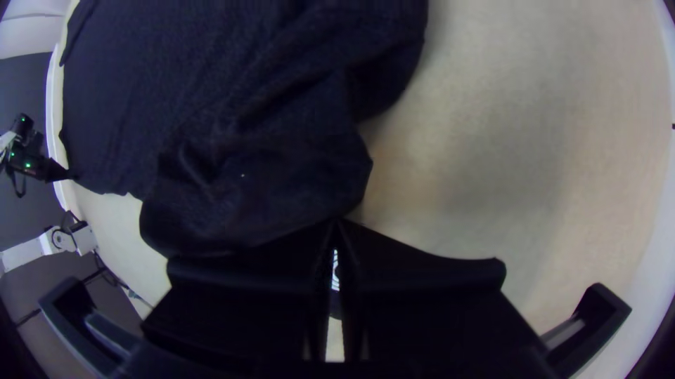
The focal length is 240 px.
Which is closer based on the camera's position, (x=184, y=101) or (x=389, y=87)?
(x=389, y=87)

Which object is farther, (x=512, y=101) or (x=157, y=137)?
(x=157, y=137)

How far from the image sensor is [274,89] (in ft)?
0.363

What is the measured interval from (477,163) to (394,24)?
0.255ft

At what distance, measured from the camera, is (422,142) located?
4.41 inches

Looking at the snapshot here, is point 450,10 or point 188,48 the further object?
point 188,48

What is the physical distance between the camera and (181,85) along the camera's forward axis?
0.136 m

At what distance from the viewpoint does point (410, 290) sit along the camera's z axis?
38mm

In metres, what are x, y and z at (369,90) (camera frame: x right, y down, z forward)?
(0.015, -0.033, 0.108)

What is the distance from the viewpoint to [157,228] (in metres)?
0.155

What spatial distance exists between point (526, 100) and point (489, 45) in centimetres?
3.4

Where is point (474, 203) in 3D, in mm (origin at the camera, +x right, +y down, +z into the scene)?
(72, 23, 111)

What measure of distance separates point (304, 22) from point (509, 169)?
126 millimetres

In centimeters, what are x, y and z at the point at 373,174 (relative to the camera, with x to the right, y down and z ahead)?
(1.8, 0.7, 12.1)

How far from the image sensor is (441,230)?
0.390 feet

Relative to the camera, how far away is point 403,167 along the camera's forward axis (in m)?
0.117

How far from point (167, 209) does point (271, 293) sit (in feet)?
0.575

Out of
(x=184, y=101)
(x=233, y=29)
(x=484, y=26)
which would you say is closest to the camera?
(x=484, y=26)

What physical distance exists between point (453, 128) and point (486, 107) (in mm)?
21

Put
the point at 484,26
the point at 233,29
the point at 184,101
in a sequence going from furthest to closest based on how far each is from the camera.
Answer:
the point at 184,101, the point at 233,29, the point at 484,26

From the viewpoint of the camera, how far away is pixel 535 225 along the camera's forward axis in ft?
0.340

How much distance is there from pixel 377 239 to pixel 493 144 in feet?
0.267

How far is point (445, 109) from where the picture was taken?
106mm
